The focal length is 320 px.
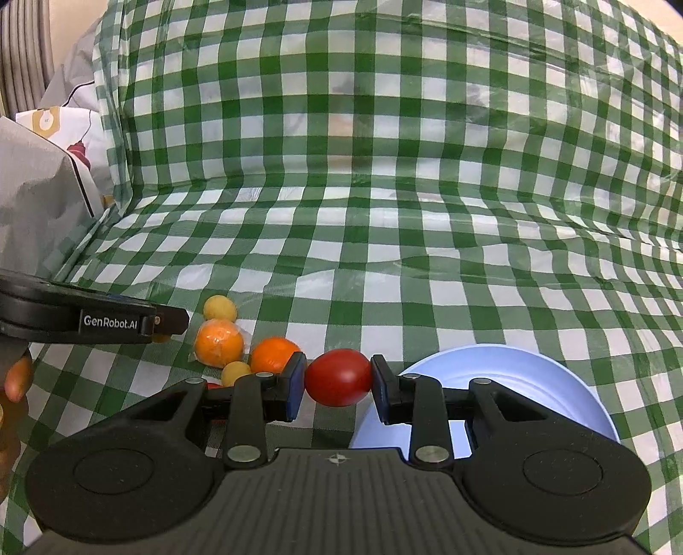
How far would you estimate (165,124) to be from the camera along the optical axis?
0.38 meters

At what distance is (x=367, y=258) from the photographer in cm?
31.9

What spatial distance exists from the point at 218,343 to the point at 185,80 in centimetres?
37.9

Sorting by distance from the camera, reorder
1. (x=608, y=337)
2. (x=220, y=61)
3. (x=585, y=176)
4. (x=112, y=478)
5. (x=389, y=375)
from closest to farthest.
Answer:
1. (x=112, y=478)
2. (x=389, y=375)
3. (x=608, y=337)
4. (x=220, y=61)
5. (x=585, y=176)

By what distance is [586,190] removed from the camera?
374mm

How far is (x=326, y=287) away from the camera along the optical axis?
0.936 feet

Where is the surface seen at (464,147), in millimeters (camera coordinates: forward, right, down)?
(378, 169, -187)

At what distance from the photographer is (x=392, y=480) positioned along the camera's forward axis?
50 mm

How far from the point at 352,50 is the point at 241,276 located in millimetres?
307

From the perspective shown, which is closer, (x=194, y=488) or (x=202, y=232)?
(x=194, y=488)

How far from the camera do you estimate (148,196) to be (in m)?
0.44

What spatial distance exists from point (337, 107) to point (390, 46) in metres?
0.11

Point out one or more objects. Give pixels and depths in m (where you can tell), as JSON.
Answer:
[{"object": "pale blue plate", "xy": [504, 376]}, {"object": "red tomato", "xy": [338, 377], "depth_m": 0.127}]

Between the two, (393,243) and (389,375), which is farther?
(393,243)

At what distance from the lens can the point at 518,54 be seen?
29.5 centimetres

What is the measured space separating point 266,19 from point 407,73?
8.09 inches

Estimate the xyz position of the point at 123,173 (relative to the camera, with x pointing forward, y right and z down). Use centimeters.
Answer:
(37.0, -31.6, -16.5)

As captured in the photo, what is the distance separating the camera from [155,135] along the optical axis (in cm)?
38.8
